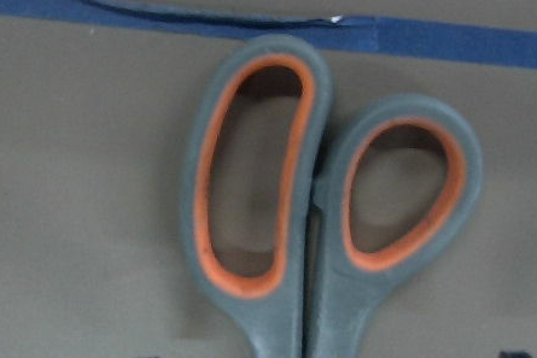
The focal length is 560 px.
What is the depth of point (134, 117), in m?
0.151
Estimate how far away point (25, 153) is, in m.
0.151
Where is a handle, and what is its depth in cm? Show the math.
Pixel: (264, 303)
Edge pixels: (181, 217), (304, 230)
Size in the image = sqrt((304 - 181)^2 + (230 - 217)^2) = 124 px
Actual size ≈ 3.4 cm
Distance from the camera = focal length * actual size / size in the image = 560 * 3.4 / 124 = 15.4 cm
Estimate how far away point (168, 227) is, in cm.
15.6
